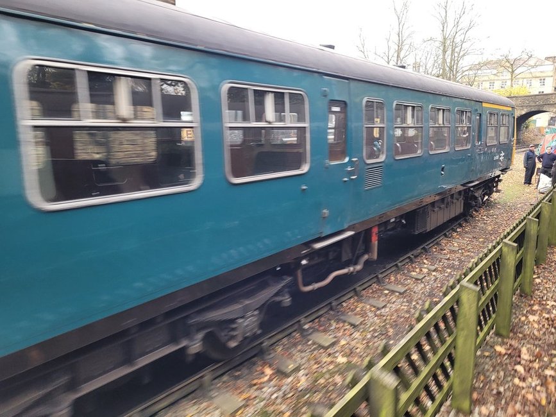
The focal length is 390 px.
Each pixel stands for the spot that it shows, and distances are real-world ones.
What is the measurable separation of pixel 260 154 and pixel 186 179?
0.87 m

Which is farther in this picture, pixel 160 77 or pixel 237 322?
pixel 237 322

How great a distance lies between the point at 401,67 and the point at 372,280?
3.64 m

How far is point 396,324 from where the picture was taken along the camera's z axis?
482cm

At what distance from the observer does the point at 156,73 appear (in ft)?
8.98

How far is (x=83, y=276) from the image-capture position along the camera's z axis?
242cm

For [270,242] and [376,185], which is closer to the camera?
[270,242]

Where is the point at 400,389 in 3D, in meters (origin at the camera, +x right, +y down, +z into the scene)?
(0.73, 1.08, 2.30)

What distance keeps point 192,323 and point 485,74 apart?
3294 inches

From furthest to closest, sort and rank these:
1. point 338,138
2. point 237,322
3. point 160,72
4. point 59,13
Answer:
point 338,138 > point 237,322 > point 160,72 > point 59,13

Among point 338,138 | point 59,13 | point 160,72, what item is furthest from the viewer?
point 338,138

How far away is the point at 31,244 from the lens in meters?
2.19

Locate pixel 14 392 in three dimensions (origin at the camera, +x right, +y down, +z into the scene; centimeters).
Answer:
(-167, 117, 245)

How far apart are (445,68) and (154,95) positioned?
106ft

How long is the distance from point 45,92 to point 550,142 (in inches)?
713

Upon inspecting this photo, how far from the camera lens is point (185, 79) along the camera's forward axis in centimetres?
293

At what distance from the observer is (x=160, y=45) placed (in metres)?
2.78

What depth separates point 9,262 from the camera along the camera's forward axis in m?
2.11

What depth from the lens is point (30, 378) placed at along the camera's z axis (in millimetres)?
2479

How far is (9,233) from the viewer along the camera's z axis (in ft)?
6.93

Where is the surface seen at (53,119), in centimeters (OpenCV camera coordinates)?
(-132, -52, 227)

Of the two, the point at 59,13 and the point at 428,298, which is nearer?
the point at 59,13

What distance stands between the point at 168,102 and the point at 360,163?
2985 mm
